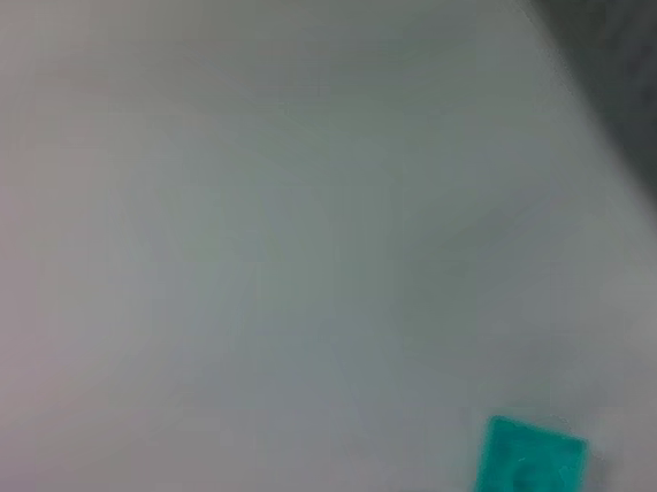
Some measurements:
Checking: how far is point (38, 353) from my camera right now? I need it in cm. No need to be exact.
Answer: Roughly 26 centimetres
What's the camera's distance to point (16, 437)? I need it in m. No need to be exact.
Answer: Roughly 0.25 metres
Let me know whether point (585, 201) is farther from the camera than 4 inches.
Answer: Yep
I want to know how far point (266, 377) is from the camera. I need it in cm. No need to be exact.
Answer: Roughly 25 centimetres
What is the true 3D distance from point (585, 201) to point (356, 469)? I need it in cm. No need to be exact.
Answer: Roughly 13 centimetres
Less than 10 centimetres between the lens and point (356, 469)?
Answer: Nope
